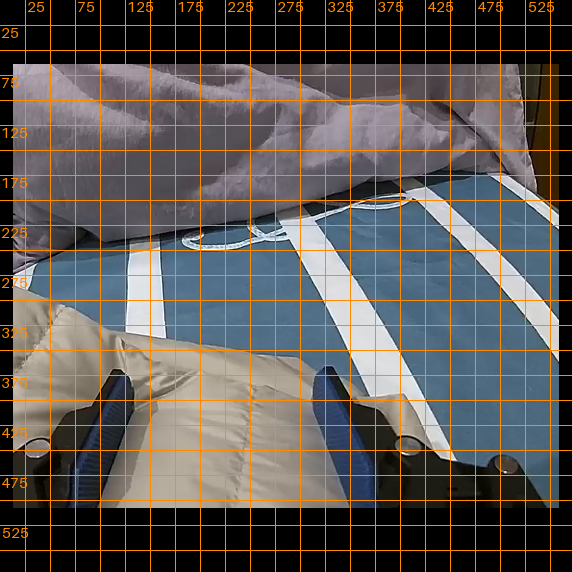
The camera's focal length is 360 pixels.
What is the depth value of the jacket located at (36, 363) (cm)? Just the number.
10.6

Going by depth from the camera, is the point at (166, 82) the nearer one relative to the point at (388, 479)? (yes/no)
no

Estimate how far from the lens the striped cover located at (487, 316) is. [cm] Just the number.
21.2

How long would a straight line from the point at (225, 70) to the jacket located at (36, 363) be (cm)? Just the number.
23.0

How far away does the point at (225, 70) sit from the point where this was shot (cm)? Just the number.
23.0

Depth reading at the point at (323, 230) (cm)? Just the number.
29.0

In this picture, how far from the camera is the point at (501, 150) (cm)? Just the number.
34.5

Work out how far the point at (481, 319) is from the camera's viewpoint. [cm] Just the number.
21.1

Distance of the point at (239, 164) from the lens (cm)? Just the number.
27.1

